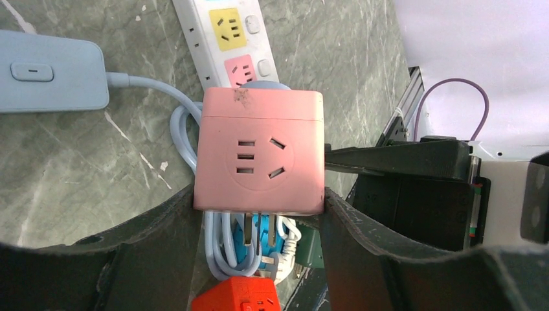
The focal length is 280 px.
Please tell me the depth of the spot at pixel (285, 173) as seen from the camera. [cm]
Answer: ~12.2 cm
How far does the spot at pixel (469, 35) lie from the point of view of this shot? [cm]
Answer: ~60.0 cm
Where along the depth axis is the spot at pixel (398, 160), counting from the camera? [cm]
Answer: ~17.7 cm
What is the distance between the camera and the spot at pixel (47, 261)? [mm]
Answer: ~46 mm
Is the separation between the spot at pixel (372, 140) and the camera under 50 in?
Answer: Yes
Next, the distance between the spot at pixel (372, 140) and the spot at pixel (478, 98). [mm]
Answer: ~364 mm
